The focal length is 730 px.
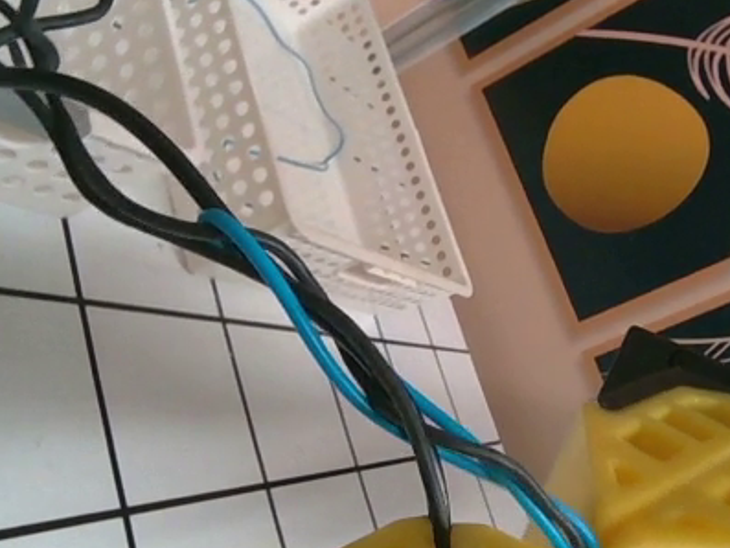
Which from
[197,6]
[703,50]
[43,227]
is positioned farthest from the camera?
[703,50]

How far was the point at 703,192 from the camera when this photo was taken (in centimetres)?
73.9

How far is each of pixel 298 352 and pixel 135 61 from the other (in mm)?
211

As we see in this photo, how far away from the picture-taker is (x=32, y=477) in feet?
0.959

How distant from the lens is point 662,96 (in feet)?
2.532

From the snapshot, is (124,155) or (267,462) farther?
(267,462)

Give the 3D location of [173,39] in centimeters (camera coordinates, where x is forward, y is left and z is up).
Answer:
(35.9, 9.1, 11.2)

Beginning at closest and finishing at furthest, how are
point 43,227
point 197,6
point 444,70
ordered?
point 43,227
point 197,6
point 444,70

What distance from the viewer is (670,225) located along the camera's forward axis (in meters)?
0.752

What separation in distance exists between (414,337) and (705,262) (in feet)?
1.057

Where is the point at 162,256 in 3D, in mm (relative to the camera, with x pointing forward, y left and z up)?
(416, 112, 9)

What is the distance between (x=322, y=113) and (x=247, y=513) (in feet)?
1.365

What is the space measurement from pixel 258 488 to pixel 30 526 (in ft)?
0.449

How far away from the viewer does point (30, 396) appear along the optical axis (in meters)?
0.307

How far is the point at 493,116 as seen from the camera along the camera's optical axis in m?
0.868

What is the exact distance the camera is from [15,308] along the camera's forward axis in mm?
320

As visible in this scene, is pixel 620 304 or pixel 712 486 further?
pixel 620 304

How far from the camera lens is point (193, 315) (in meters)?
0.417

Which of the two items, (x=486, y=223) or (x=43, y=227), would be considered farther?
(x=486, y=223)

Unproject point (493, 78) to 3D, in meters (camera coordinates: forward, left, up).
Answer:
(0.874, -0.156, 0.236)

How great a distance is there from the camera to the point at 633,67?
792 mm

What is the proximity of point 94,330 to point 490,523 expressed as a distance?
0.416m

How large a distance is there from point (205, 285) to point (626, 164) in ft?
1.738
